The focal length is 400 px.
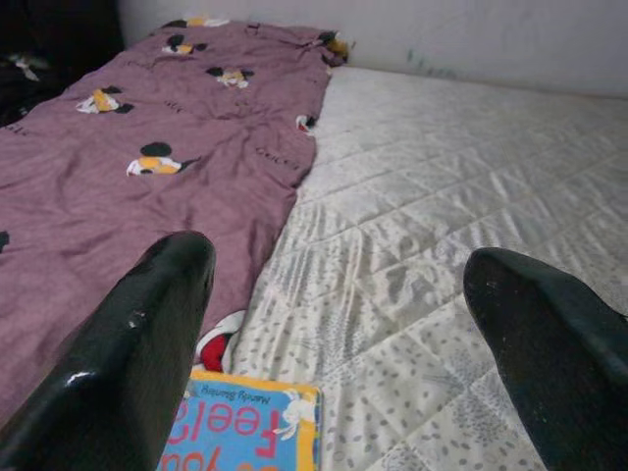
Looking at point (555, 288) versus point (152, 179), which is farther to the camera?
point (152, 179)

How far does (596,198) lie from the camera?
2.536 ft

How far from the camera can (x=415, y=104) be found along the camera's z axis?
1.08 m

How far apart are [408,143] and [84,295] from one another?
70.5 cm

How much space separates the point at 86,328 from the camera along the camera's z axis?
61mm

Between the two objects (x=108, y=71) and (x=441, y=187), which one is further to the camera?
(x=108, y=71)

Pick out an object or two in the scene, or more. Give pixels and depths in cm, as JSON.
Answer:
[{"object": "book", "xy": [244, 430], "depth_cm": 36.9}]

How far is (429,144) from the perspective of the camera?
2.923ft

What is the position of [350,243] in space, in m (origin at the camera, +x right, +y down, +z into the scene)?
(0.051, 0.013, 0.606)

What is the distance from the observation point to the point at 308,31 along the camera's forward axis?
4.093 feet

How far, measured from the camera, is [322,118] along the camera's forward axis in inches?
37.63

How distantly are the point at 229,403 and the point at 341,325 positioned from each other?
16.2cm

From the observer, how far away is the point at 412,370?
0.44 metres

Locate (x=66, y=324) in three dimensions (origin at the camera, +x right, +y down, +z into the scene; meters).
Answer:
(-0.238, 0.084, 0.377)

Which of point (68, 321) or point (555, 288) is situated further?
point (68, 321)

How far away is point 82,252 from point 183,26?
1.00 meters

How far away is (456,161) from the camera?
842 mm

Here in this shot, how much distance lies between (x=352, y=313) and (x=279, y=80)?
2.531 ft
